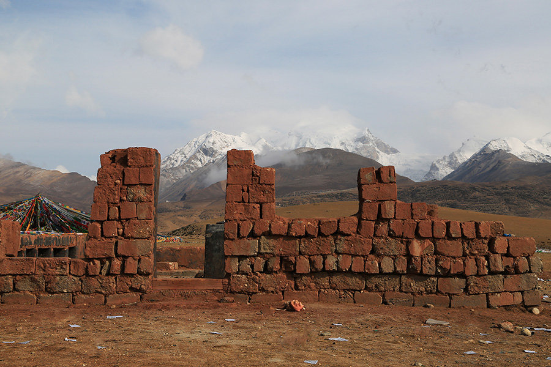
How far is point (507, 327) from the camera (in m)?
7.930
